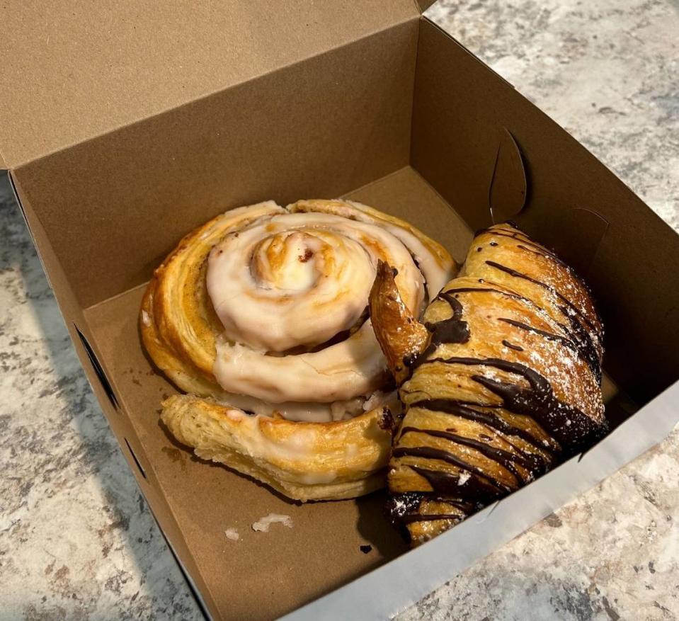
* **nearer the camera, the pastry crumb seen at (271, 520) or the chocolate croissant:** The chocolate croissant
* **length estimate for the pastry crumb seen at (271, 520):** 1.8 centimeters
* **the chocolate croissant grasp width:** 9.8 centimeters
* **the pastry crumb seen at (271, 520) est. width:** 0.8 centimeters
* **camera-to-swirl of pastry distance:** 44.2 centimeters
